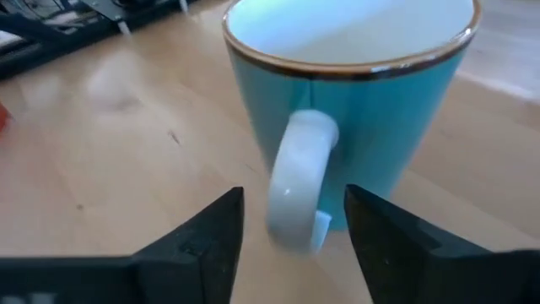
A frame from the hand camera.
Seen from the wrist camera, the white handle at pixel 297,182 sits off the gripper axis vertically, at 0.018 m up.
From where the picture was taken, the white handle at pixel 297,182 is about 0.083 m away.
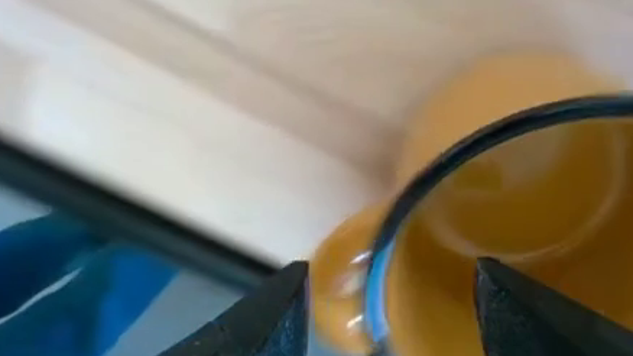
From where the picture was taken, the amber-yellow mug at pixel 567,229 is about 0.196 m away.
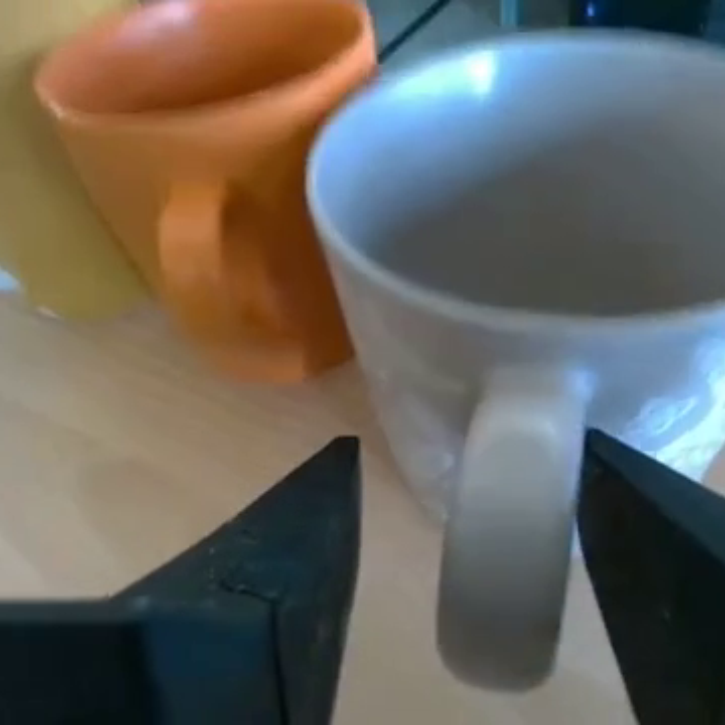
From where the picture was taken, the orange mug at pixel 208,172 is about 0.140 m away.
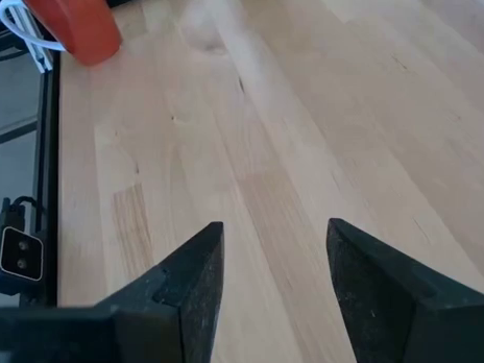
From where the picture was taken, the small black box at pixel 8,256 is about 0.281 m away.
